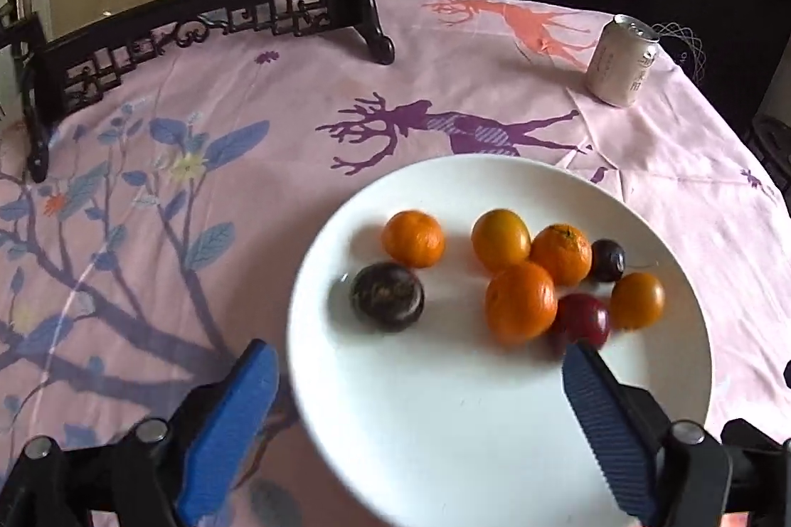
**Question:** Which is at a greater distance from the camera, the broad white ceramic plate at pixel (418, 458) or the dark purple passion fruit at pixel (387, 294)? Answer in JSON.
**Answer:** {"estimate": "dark purple passion fruit"}

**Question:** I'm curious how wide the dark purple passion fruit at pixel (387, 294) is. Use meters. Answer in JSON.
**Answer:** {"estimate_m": 0.042}

